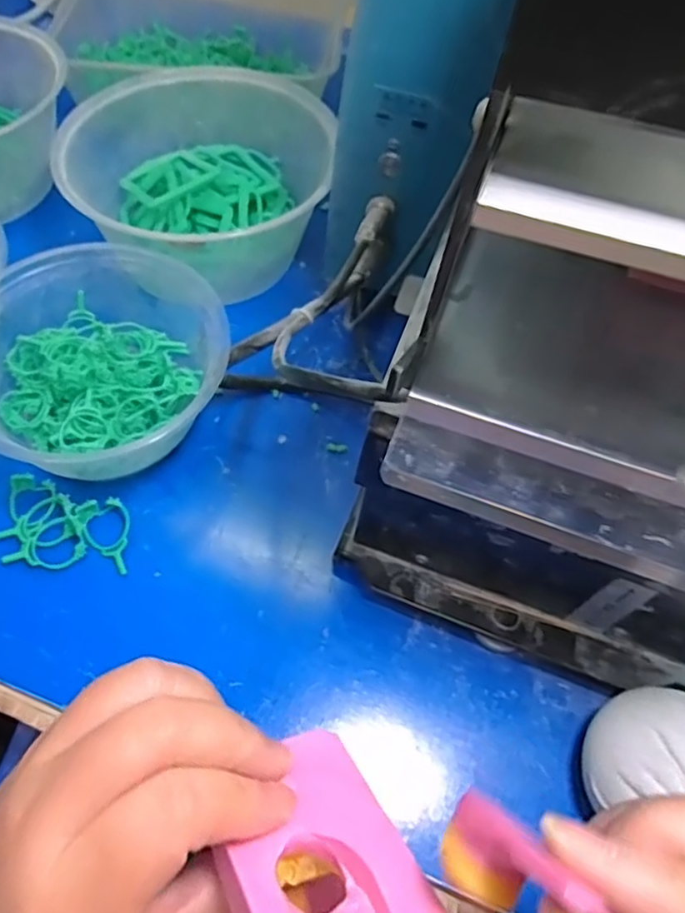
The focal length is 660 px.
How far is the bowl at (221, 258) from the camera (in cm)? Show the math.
Opposite edges: (64, 119), (299, 246)
True span: about 17.2 cm
Span in the image = sqrt((299 - 64)^2 + (246 - 119)^2) = 267 px
Depth = focal length * true span / span in the image = 660 * 17.2 / 267 = 42.5 cm
